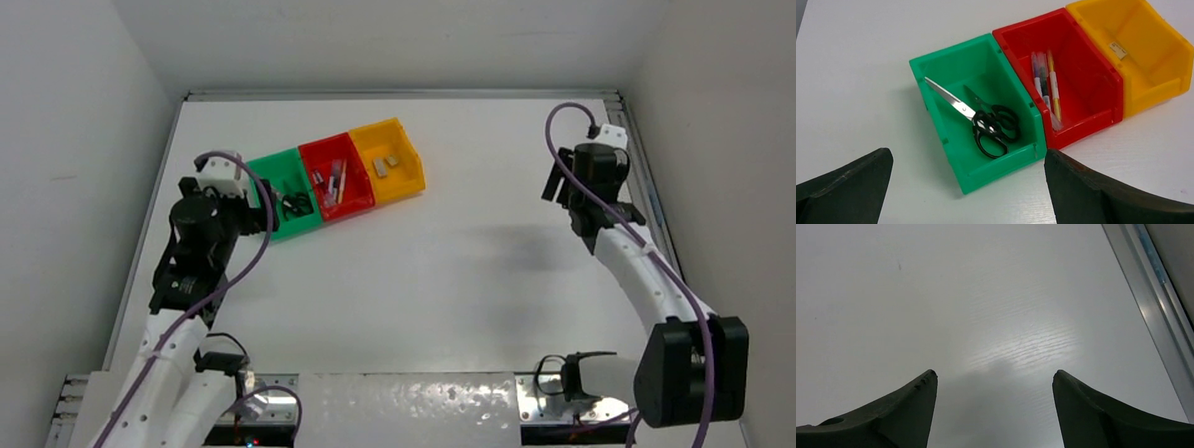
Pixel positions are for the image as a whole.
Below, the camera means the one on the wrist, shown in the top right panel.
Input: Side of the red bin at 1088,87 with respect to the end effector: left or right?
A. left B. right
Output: B.
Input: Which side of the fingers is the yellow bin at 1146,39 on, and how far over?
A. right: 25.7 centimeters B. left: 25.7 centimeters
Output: A.
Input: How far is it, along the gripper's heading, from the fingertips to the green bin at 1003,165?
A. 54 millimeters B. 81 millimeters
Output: B.
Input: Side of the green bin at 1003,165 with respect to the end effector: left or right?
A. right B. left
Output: A.
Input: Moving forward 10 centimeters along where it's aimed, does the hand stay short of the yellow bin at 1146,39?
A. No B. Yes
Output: B.
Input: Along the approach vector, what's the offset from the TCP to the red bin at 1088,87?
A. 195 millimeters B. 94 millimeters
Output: A.
